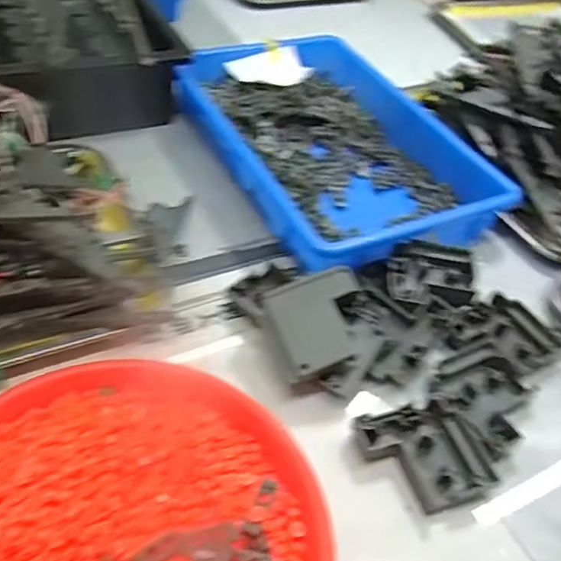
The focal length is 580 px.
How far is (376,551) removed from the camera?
383 millimetres

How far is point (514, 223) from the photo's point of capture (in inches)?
24.34

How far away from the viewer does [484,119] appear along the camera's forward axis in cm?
67.9

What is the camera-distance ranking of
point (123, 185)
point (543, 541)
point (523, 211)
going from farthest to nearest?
point (523, 211) > point (123, 185) > point (543, 541)

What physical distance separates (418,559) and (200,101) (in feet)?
1.599

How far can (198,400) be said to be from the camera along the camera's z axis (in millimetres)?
414

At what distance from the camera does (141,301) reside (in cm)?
48.5

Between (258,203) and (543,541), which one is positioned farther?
(258,203)

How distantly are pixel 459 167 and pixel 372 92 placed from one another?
6.64 inches

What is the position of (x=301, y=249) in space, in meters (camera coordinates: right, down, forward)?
(0.019, -0.028, 0.531)

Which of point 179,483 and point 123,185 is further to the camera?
point 123,185

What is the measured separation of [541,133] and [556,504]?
398 millimetres

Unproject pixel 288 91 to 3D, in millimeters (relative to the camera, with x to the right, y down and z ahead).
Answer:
(10, -232, 717)

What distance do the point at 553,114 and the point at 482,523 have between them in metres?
0.444

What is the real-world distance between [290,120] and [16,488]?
1.620ft

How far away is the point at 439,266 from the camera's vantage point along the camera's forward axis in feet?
1.767

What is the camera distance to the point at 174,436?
38.9 centimetres

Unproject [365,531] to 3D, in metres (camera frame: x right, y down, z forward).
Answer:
(0.058, 0.170, 0.392)

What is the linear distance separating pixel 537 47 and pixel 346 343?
0.444 meters

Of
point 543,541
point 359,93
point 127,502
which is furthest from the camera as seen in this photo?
point 359,93

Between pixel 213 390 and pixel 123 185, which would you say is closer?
pixel 213 390

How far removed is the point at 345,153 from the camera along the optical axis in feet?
2.270

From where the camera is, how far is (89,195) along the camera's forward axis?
21.22 inches
